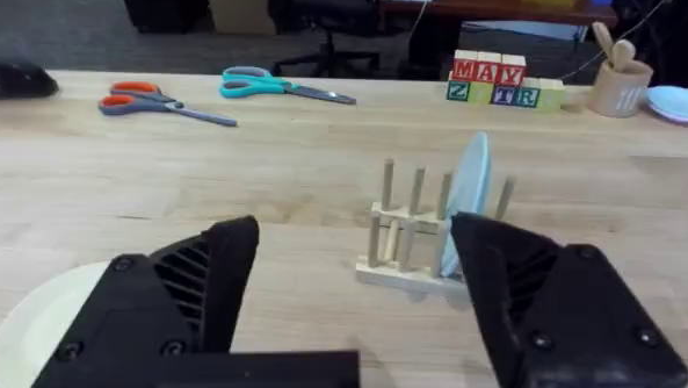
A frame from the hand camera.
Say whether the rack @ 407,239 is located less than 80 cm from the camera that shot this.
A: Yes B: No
A

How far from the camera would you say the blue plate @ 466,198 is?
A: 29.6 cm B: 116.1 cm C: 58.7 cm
A

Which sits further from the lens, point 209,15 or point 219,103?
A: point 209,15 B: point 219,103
A

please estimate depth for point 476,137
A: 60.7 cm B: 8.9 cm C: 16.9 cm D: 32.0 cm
D

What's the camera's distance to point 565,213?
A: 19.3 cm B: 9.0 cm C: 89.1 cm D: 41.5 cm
D

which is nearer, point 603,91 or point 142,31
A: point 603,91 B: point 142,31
A

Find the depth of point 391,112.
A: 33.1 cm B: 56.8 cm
B

